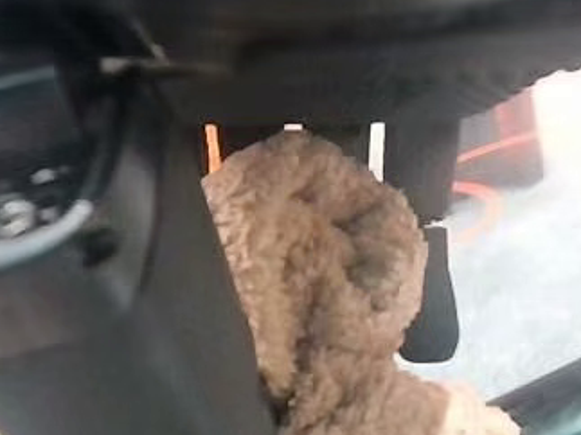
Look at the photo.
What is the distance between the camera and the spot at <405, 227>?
0.09 metres, roughly.
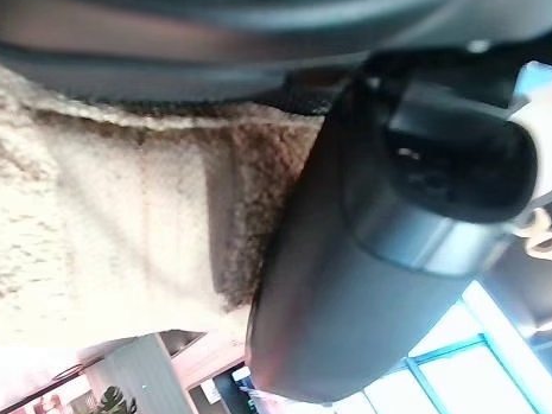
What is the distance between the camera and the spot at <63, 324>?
0.09 metres, roughly.
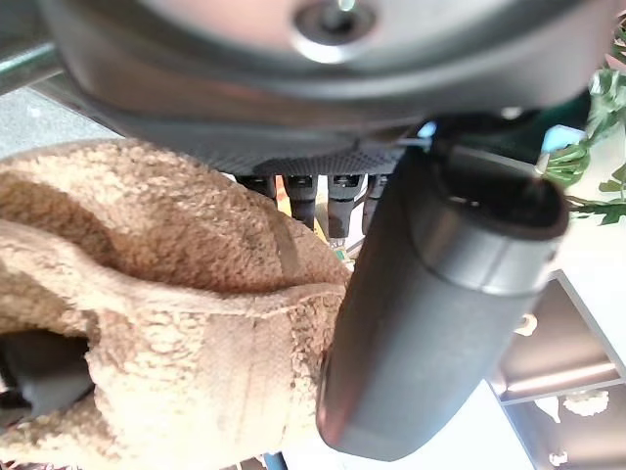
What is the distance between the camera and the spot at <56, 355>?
0.09 metres, roughly.
